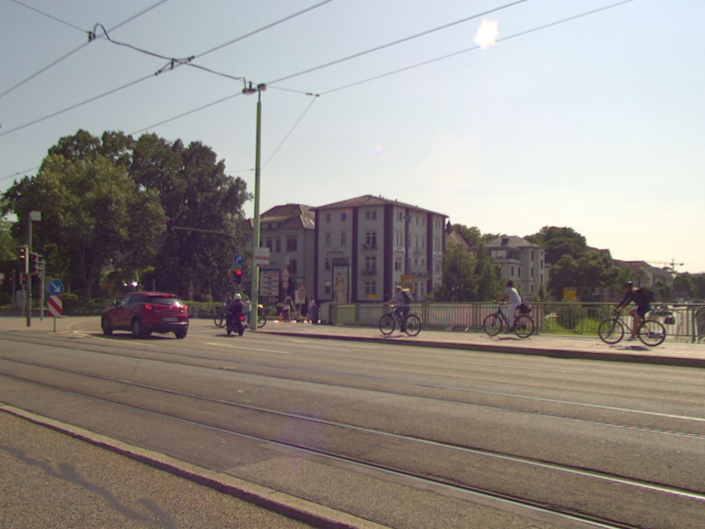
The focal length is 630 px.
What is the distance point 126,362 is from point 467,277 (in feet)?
166

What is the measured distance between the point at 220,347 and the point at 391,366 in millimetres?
6085

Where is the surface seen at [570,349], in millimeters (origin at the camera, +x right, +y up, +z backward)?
(5386, -2061, -16243)

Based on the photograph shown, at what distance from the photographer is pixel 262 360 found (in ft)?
42.2

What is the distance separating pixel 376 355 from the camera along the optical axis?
1522cm

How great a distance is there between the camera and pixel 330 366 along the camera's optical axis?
459 inches

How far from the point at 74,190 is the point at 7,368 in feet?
154

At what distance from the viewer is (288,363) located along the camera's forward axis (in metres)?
12.3

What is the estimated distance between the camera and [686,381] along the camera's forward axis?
11197 millimetres

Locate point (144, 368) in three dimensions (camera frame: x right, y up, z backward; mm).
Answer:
(-3767, -1813, -11158)

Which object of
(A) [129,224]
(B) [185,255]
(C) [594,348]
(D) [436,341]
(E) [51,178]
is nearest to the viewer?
(C) [594,348]

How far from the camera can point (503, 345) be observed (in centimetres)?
1743

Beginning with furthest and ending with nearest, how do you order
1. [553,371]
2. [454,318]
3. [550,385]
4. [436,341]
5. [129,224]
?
[129,224]
[454,318]
[436,341]
[553,371]
[550,385]

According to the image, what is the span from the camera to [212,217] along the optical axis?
241ft

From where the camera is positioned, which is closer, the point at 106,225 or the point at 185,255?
the point at 106,225

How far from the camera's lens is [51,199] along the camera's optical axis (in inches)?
1927

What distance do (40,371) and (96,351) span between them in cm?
377

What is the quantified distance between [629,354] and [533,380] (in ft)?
17.6

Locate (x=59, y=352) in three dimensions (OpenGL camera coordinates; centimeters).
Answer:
(-677, -198, -1415)

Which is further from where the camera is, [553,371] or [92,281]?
[92,281]

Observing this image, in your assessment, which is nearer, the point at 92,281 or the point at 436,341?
the point at 436,341

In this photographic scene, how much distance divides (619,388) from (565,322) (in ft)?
39.4

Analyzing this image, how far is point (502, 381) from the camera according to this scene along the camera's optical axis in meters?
9.91
